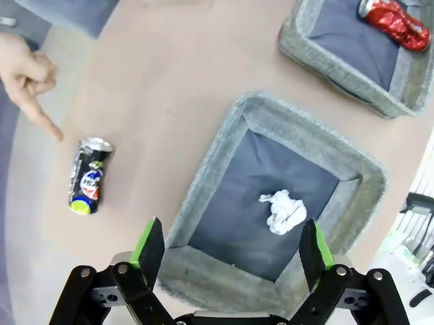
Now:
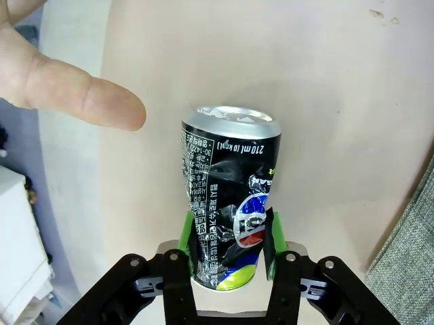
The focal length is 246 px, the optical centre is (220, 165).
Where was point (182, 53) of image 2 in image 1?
[94, 118]
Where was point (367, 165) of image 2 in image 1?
[156, 179]
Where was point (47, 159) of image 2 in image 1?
[13, 161]
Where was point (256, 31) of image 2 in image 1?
[119, 116]
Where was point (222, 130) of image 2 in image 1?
[90, 146]
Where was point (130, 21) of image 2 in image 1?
[80, 99]
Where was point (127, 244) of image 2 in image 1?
[54, 200]
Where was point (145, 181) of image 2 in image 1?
[70, 167]
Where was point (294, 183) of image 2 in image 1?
[124, 181]
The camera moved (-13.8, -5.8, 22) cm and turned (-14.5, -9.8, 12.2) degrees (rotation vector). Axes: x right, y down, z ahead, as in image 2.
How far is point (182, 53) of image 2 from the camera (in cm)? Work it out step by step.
Match in image 1: (94, 118)
Lens distortion: too large to triangulate
Estimated depth: about 13.9 cm
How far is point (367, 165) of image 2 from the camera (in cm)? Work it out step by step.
Match in image 1: (156, 179)
Lens distortion: too large to triangulate
Estimated depth: about 14.9 cm
